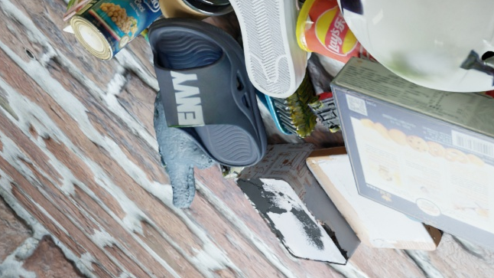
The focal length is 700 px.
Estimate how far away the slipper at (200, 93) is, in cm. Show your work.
Edges: (187, 18), (225, 165)
Physical size across the view: about 18.6 cm
Size in pixels = sqrt((225 - 187)^2 + (165 - 18)^2) = 152 px
Depth = focal length * physical size / size in pixels = 700 * 18.6 / 152 = 85.7 cm
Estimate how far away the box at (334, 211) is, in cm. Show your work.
Edges: (227, 175), (441, 236)
Physical size across the view: about 30.9 cm
Size in pixels = sqrt((441 - 227)^2 + (236 - 175)^2) = 223 px
Depth = focal length * physical size / size in pixels = 700 * 30.9 / 223 = 97.0 cm
